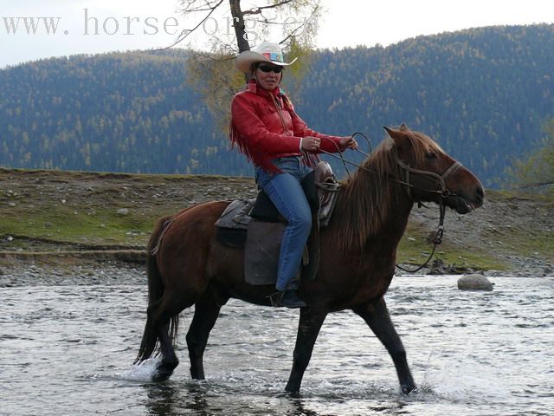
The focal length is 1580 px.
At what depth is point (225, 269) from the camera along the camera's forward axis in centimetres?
1510

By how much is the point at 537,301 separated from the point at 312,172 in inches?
567

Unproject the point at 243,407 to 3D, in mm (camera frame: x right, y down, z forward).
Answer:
(-275, 1645, 13012)

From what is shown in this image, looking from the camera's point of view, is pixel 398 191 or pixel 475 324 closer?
pixel 398 191

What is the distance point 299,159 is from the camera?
1502 centimetres

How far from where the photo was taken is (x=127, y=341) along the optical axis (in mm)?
20194

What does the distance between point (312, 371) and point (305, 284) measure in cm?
259

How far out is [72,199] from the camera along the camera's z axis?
54.6 m

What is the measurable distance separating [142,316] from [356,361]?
8025mm

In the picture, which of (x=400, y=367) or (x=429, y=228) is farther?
(x=429, y=228)

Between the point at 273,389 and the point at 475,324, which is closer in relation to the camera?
the point at 273,389

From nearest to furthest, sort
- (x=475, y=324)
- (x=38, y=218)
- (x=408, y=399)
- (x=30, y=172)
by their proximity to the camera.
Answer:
(x=408, y=399) → (x=475, y=324) → (x=38, y=218) → (x=30, y=172)

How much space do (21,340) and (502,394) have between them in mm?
8064

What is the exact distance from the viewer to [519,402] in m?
13.2

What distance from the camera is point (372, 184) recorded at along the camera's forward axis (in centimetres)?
1421

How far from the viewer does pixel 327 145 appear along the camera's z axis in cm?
1484

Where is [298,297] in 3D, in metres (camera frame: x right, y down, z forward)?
(0.19, 0.81, 14.19)

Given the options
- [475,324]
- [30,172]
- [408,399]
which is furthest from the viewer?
[30,172]

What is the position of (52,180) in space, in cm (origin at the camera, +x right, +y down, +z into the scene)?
(-837, -102, 5880)

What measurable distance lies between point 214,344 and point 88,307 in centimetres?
783

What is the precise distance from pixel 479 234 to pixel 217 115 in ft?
45.2

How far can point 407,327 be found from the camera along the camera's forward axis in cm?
2262

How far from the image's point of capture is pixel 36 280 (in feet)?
119
